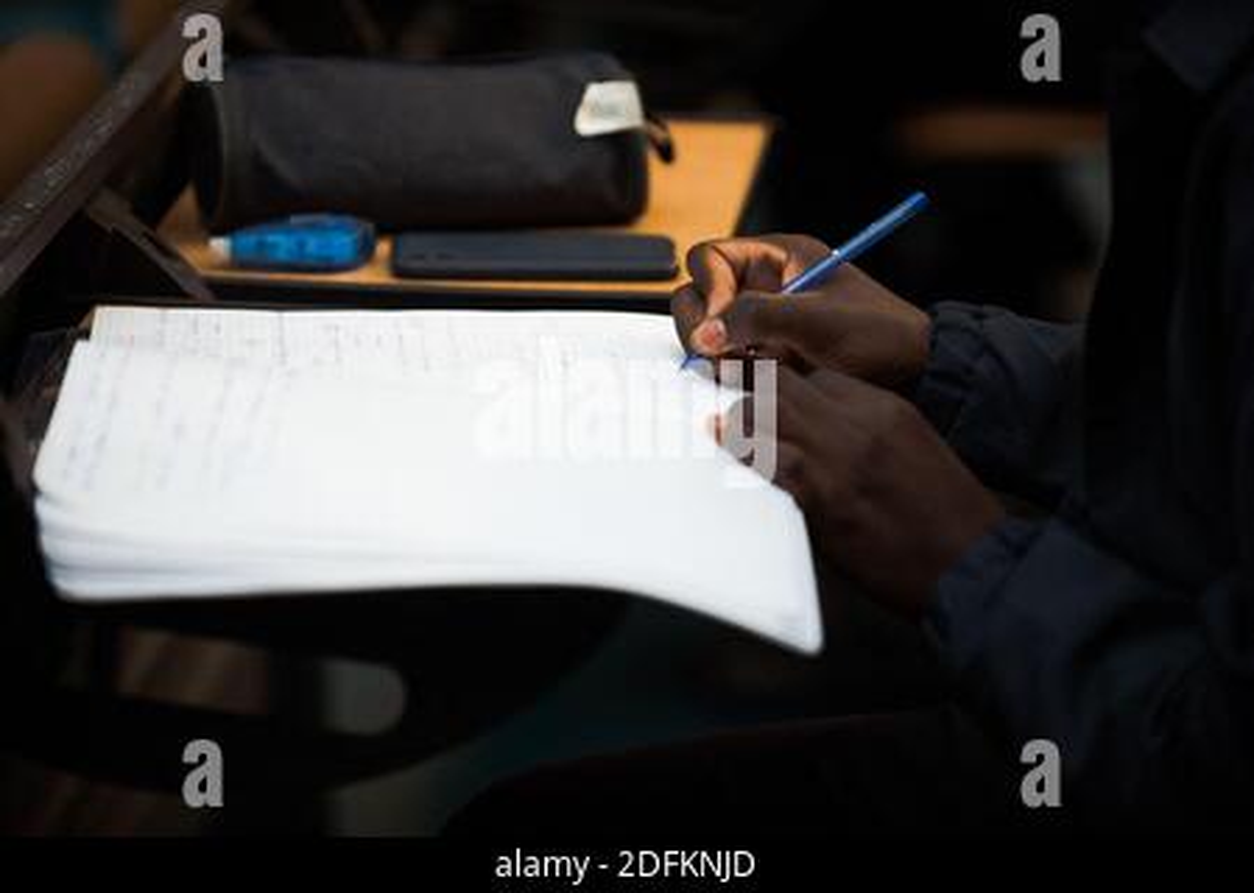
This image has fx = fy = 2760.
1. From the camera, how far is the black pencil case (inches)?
~50.1 in.
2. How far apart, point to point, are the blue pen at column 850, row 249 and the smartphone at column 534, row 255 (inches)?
~7.4 in.
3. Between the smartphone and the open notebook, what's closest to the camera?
The open notebook.
